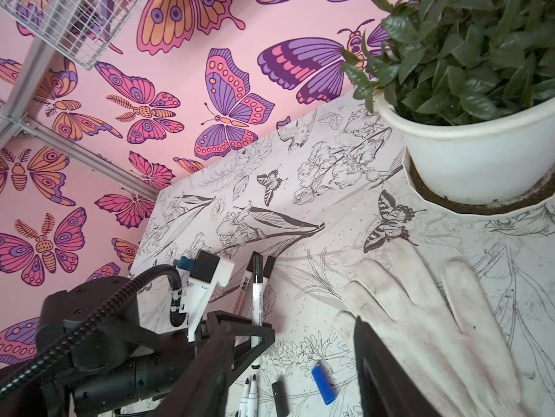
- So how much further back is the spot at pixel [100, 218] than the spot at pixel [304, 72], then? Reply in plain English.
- Around 299 mm, I think.
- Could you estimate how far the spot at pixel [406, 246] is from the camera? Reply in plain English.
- That's 275 mm.
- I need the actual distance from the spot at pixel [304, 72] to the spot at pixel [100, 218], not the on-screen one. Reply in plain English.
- Roughly 733 mm in a straight line.
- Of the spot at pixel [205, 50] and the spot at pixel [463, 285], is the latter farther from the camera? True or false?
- False
